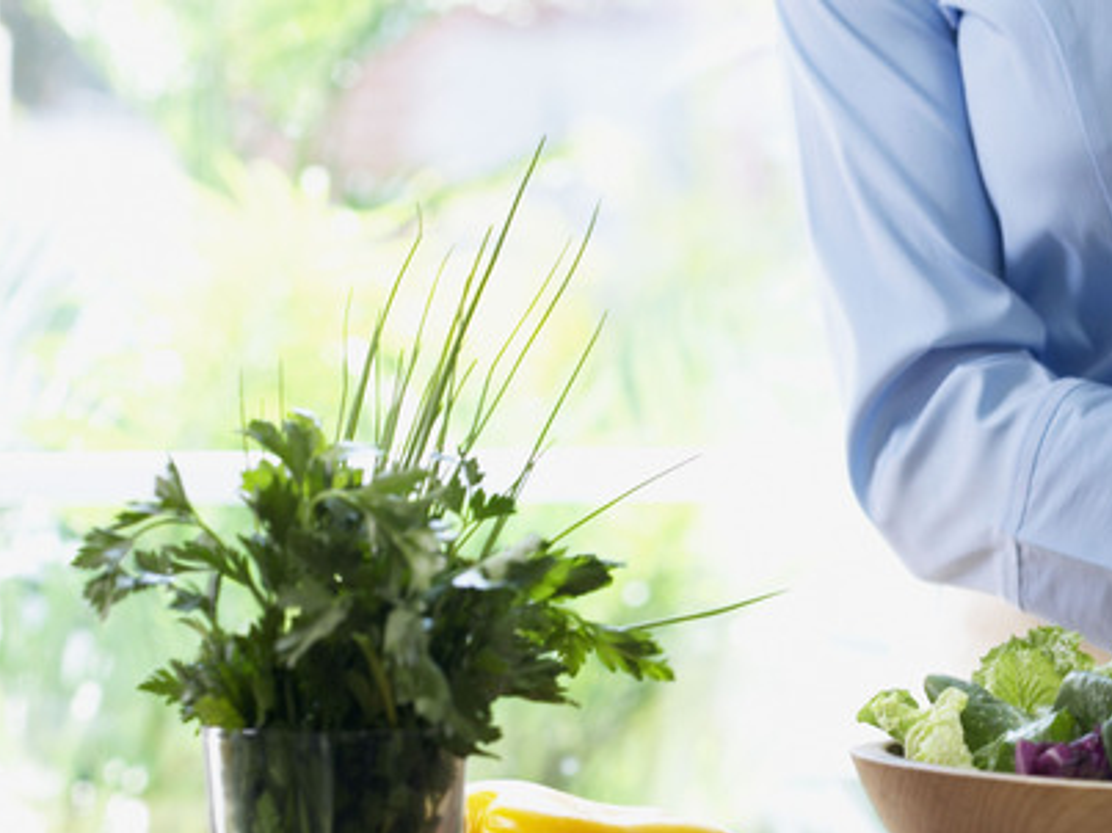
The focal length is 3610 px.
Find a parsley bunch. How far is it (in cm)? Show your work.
Pixel: (373, 555)
Edges: (147, 682), (578, 368)
Apparent span = sqrt((578 - 147)^2 + (682 - 368)^2) = 533 px
Real span ≈ 16.3 cm
Distance = focal length * real span / apparent span = 3610 * 16.3 / 533 = 110.4 cm
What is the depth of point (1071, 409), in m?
1.54
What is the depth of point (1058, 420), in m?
1.54
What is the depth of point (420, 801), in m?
1.10
